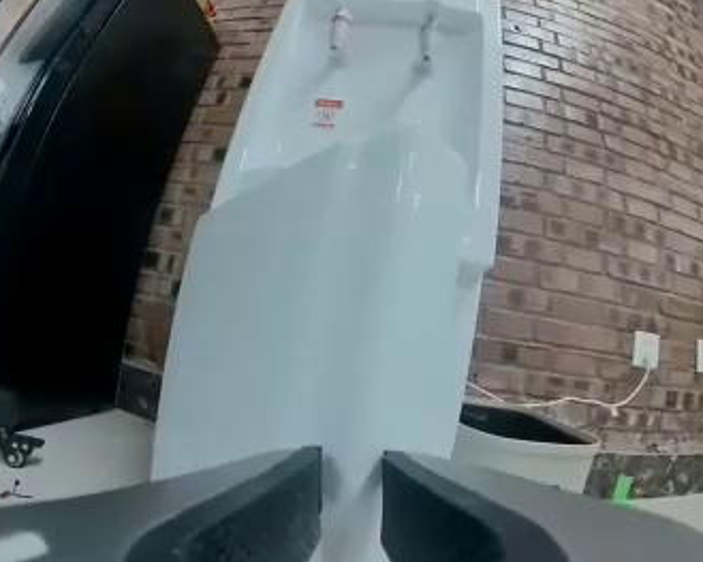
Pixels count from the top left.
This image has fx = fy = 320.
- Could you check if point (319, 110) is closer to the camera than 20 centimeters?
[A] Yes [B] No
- B
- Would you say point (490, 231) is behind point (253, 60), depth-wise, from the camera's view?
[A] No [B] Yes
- A
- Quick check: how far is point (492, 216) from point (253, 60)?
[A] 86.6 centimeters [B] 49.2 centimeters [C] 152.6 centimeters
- A
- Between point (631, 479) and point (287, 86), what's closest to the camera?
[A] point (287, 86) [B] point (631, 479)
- A
